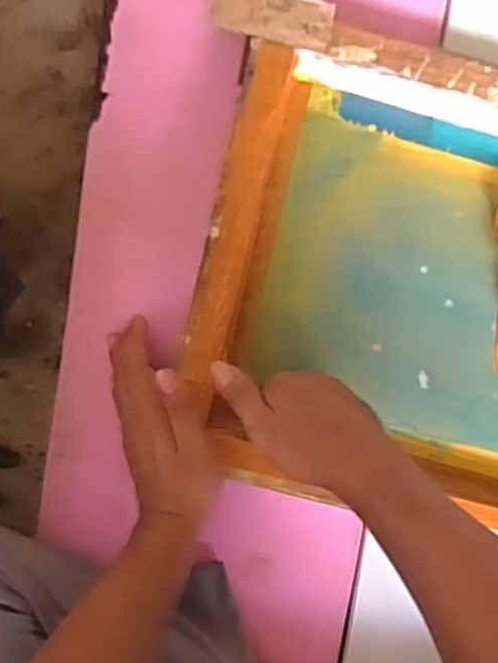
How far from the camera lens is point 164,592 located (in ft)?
1.477

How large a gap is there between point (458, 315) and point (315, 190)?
156 millimetres

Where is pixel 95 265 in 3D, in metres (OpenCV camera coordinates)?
(-0.122, -0.046, 0.594)

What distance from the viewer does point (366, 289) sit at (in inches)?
22.85

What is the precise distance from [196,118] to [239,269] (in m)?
0.128

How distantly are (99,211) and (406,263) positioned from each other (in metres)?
0.253

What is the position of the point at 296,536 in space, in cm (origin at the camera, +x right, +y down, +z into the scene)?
(4.1, 18.1, 57.0)

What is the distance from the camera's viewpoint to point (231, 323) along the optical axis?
578 millimetres

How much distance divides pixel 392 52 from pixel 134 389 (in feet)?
1.061

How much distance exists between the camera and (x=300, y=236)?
583 mm

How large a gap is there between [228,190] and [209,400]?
0.525 ft

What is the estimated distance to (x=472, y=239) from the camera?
59.0 centimetres

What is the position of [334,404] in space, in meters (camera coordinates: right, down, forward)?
(0.061, 0.054, 0.475)

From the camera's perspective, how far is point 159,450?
0.495 metres

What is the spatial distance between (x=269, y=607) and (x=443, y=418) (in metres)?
0.225

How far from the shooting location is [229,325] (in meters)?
0.558

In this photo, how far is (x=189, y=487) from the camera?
48.5 centimetres

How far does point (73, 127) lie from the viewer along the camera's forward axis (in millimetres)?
634
